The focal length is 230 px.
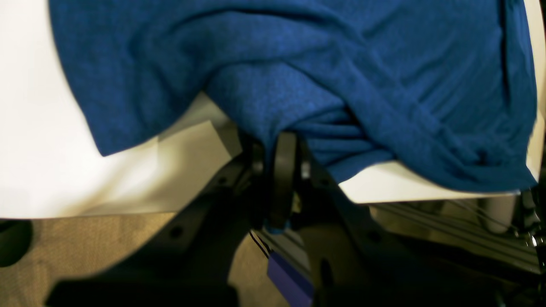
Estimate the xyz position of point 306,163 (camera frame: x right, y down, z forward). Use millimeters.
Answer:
(12, 3, 94)

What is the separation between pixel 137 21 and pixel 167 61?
23 millimetres

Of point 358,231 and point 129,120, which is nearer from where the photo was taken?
point 358,231

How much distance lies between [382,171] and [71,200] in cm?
24.7

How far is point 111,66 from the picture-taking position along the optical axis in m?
0.110

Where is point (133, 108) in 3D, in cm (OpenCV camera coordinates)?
(-7.2, -2.3, 11.5)

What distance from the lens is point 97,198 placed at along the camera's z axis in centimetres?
12.6

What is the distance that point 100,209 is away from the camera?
12.7 cm

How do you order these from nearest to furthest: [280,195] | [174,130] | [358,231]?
[358,231] → [280,195] → [174,130]

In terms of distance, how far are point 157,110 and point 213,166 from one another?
50 mm

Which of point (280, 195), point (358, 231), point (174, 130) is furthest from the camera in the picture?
point (174, 130)

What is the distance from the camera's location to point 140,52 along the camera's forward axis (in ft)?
0.373

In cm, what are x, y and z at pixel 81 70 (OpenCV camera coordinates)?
(-9.3, -4.0, 10.8)

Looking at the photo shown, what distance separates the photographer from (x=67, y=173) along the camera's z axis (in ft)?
0.385

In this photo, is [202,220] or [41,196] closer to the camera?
[202,220]

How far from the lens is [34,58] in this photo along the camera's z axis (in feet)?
0.344

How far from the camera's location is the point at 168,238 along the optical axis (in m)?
0.060

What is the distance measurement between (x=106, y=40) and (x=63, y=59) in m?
0.023

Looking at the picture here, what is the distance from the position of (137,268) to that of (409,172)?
276mm

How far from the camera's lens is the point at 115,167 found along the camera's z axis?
12.8 cm

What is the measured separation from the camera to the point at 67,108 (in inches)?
4.45

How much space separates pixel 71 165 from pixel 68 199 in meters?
0.018
